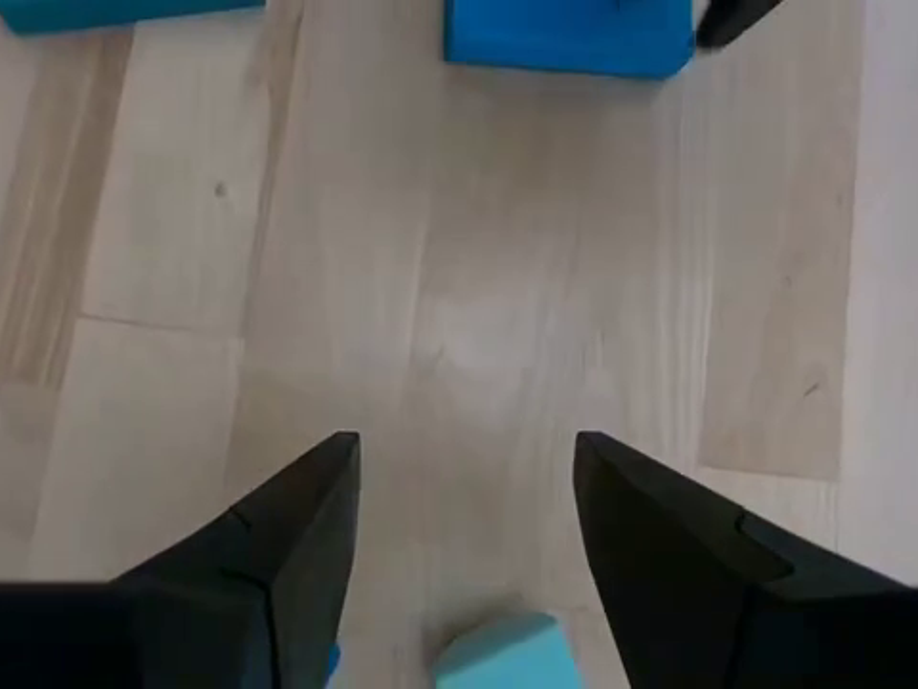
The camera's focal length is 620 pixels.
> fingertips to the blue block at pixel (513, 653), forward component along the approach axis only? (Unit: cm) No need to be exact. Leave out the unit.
3
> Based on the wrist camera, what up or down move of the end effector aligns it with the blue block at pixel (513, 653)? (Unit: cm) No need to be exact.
down 8
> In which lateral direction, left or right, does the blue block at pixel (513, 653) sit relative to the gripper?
right
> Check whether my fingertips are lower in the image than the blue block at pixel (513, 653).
no
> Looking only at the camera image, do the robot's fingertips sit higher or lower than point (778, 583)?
higher
